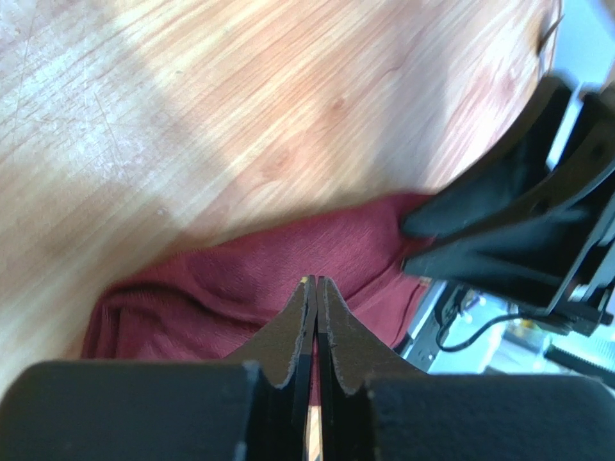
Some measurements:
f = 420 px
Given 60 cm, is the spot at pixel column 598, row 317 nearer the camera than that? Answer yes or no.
Yes.
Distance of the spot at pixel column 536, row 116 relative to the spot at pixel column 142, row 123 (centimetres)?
About 19.4 cm.
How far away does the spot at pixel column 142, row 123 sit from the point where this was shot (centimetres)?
About 13.7 cm.
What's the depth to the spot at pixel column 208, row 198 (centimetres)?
About 16.9 cm.
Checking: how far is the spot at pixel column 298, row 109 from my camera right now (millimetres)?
About 192 mm.
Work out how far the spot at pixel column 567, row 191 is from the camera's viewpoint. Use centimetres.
About 17.7 cm.
